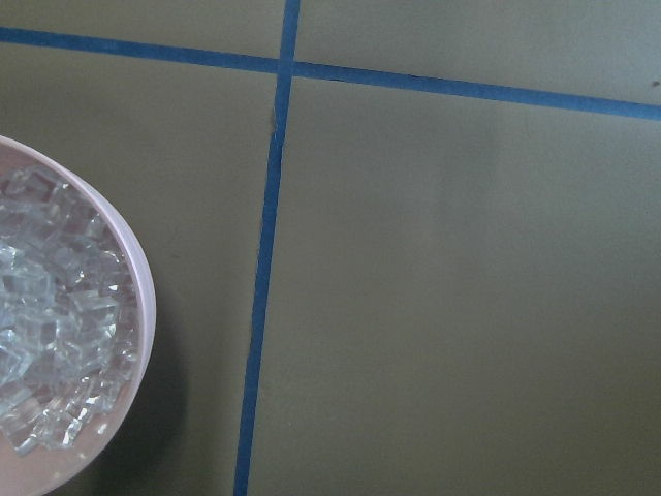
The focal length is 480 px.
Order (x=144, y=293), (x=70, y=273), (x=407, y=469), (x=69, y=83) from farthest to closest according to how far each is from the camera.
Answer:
(x=407, y=469)
(x=69, y=83)
(x=70, y=273)
(x=144, y=293)

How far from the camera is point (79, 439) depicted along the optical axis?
0.28 metres

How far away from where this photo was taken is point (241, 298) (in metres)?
0.34

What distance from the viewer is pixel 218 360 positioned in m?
0.34

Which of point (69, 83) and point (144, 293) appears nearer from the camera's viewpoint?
point (144, 293)

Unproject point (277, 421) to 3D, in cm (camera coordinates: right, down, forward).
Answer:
(-4.0, 12.7, 34.8)

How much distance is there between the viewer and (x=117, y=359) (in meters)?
0.29

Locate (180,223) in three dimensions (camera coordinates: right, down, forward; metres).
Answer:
(-0.107, -0.016, 0.336)

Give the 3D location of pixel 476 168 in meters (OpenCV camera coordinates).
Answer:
(0.103, -0.055, 0.339)

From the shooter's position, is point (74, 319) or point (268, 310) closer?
point (74, 319)

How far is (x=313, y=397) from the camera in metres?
0.35

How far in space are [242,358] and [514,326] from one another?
7.84 inches

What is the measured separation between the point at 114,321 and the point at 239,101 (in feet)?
0.55

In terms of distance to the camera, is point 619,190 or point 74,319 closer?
point 74,319

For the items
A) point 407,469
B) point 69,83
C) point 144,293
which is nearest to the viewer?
point 144,293

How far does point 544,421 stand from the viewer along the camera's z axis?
0.35 meters

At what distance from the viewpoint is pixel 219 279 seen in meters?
0.34

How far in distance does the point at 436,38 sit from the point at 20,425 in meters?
0.37

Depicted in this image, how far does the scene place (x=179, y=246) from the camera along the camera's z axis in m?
0.34

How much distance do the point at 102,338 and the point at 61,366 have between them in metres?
0.03

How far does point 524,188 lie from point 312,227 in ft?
0.50

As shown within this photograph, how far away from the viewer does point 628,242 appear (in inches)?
13.59

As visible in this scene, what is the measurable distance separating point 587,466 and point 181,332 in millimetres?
316
